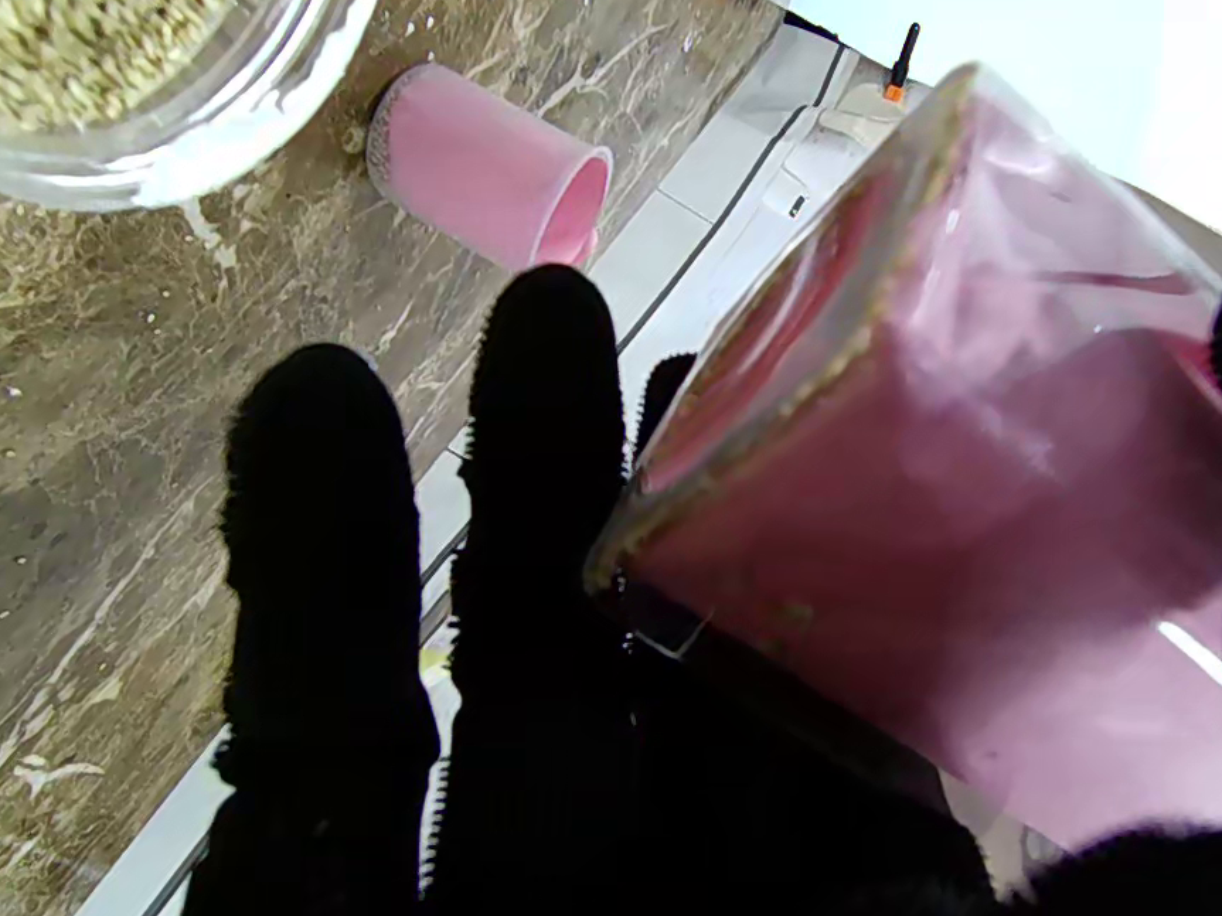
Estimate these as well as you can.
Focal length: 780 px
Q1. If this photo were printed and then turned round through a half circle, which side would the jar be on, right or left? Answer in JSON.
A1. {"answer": "right"}

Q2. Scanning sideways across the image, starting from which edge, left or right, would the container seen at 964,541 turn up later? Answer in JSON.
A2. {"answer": "left"}

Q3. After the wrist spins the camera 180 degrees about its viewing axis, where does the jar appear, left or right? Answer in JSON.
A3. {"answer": "right"}

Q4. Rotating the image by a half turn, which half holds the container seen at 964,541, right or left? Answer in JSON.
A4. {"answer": "left"}

